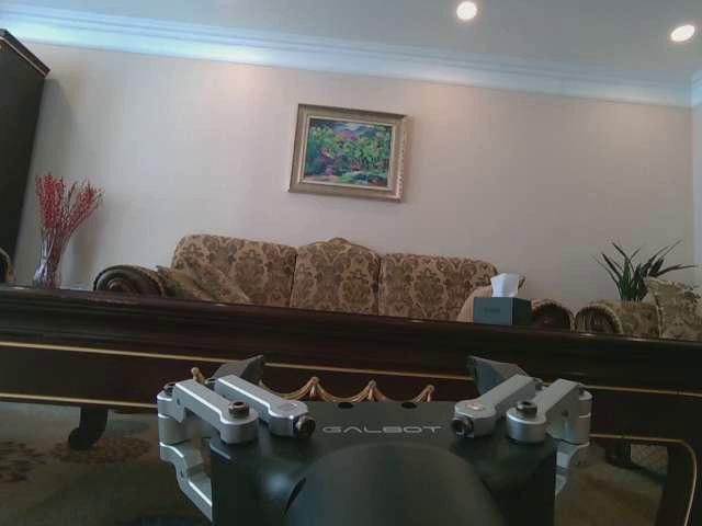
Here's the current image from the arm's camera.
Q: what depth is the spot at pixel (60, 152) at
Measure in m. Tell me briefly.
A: Approximately 2.91 m.
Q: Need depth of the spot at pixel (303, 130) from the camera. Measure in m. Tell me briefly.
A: It's about 3.01 m away.
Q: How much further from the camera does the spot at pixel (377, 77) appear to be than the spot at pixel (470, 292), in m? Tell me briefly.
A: 0.53 m farther.
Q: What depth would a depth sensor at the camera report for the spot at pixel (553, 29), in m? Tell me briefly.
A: Roughly 2.80 m.
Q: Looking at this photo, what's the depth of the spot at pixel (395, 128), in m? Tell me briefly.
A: Roughly 3.05 m.
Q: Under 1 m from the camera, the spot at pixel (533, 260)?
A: no
